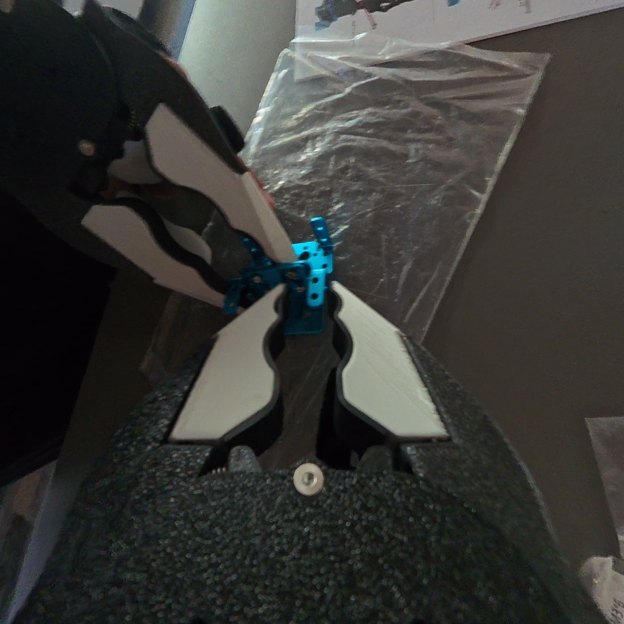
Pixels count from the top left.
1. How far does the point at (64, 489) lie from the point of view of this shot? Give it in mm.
199
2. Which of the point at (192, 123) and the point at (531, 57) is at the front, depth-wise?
point at (192, 123)
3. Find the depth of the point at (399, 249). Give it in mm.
166
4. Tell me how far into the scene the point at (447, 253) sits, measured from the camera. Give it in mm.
159
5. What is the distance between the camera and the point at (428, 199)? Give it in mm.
167
